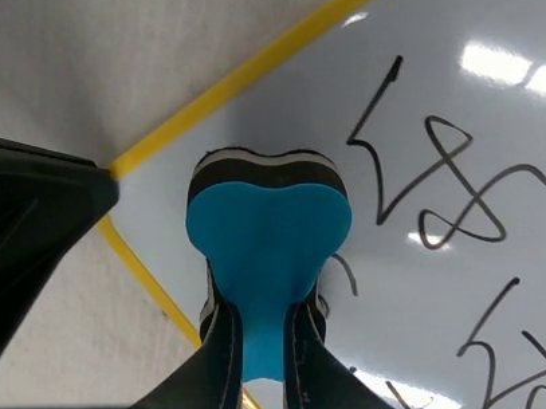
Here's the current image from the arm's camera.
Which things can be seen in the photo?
A blue eraser, a whiteboard with a yellow edge, dark gripper fingers and a black object at the left are in view.
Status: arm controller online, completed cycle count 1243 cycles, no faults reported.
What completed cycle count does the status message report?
1243 cycles.
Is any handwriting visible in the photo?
Yes, there is.
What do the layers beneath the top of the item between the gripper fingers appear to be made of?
Felt or foam.
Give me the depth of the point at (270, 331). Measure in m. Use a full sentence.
The point at (270, 331) appears at a camera distance of 0.144 m.
